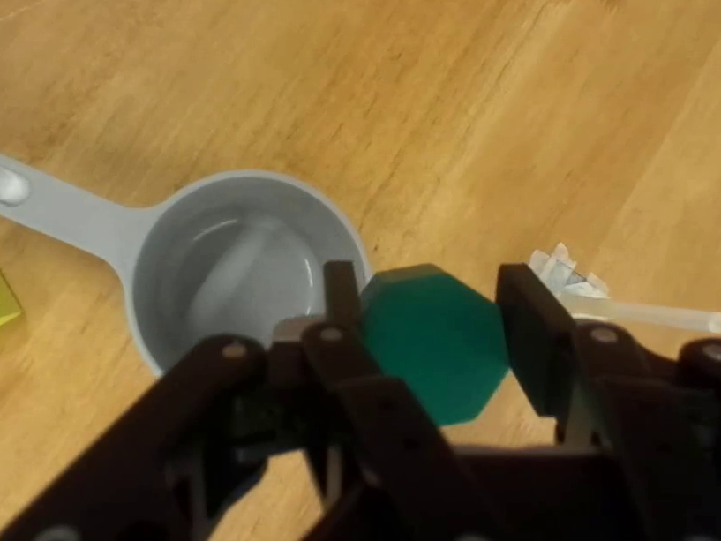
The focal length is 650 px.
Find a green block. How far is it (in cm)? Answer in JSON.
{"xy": [433, 322], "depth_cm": 15.6}
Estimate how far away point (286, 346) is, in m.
0.129
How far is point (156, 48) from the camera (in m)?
0.287
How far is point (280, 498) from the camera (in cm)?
27.7
